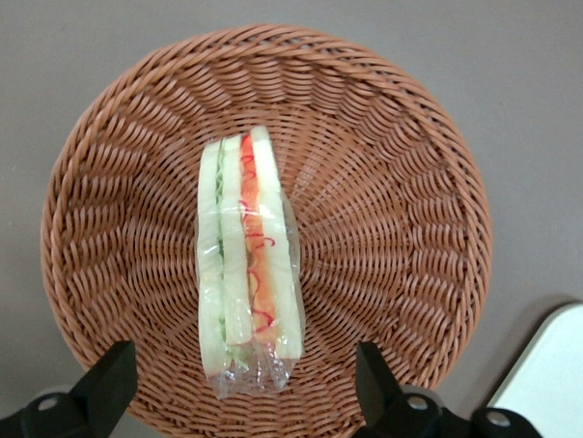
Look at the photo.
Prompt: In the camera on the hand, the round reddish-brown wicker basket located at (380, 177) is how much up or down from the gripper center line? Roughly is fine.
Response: up by 3 in

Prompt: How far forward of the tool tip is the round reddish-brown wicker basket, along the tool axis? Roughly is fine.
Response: roughly 5 in

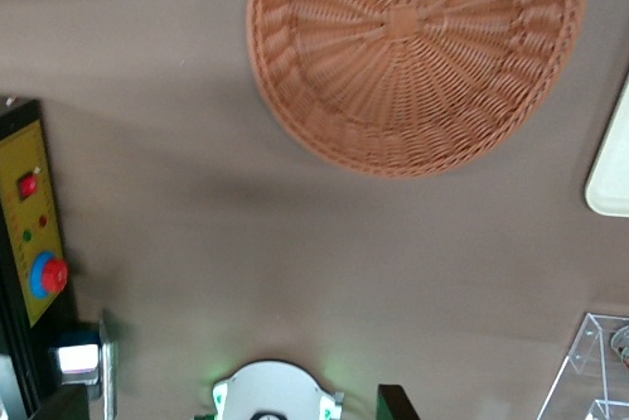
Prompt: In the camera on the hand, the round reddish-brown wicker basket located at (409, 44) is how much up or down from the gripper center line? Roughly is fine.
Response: up by 7 in

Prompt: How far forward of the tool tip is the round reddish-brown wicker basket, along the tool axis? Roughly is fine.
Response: roughly 14 in

